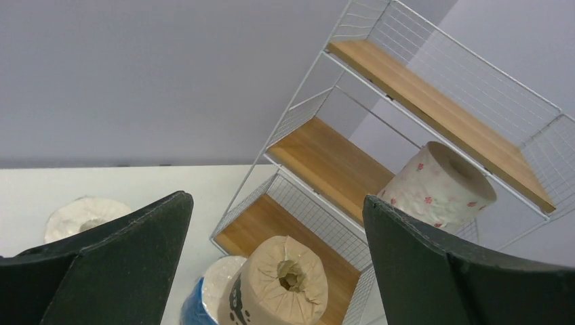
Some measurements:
1. Does the wooden board at (x=474, y=137) lie on the left-hand or right-hand side of the gripper?
Right
2. How far in front of the tool tip does the wooden board at (x=474, y=137) sit along the tool axis, ignoring sideways offset in m?
Approx. 0.148 m
3. Robot, is the roll at (x=276, y=290) under 0.09 m from your finger tips? Yes or no?
No
